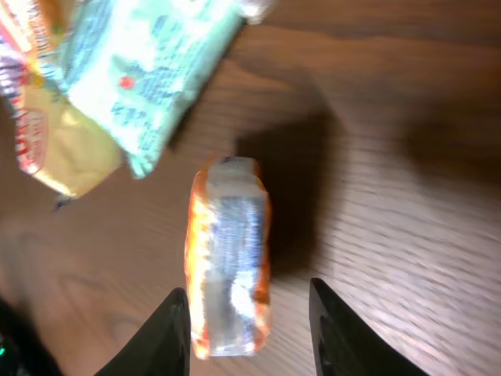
**Question:** gripper to the teal packet seen at (142, 51) move?? left right up down fwd back
**Answer:** Left by 2 inches, up by 2 inches, forward by 3 inches

**Question:** Need depth of the snack bag seen at (225, 265) from the camera.
**Answer:** 4 inches

